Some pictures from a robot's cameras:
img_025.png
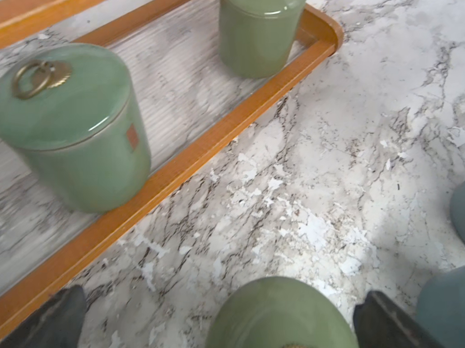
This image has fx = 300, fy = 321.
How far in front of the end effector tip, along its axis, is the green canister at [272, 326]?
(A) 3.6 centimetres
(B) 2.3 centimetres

B

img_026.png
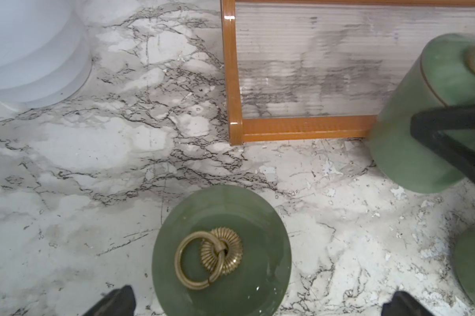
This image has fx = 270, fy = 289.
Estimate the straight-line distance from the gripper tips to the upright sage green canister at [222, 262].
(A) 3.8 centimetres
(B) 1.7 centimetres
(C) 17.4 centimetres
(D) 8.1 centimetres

A

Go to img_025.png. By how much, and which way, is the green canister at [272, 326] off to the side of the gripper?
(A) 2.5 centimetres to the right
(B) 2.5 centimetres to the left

A

